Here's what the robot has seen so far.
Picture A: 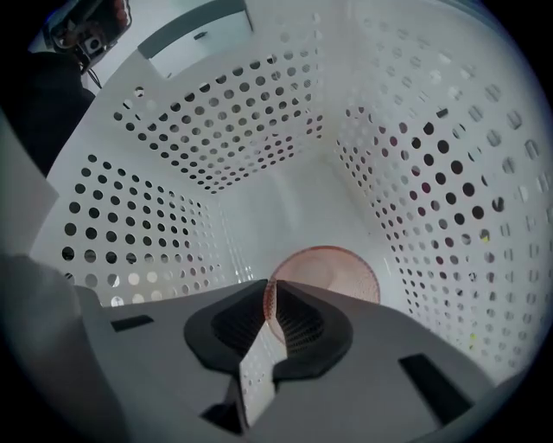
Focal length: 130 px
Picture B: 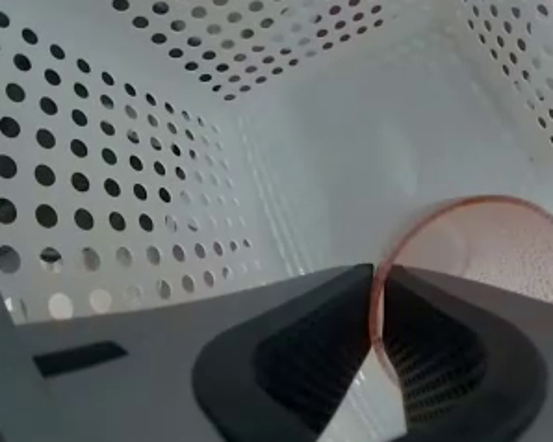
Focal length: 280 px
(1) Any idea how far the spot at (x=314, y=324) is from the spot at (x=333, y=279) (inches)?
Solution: 0.7 inches.
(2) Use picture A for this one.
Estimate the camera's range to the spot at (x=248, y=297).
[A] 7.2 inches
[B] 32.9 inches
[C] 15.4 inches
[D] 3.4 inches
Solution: D
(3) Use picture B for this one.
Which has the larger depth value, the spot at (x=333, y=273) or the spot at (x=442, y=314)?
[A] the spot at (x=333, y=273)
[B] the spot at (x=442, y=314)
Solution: A
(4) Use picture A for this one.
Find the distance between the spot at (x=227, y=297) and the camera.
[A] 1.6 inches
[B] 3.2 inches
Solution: B
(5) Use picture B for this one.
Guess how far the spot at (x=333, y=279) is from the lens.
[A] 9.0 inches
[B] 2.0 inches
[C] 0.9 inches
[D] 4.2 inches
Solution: D
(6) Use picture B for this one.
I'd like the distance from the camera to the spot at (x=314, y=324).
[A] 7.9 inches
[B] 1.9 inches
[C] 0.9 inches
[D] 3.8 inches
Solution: D
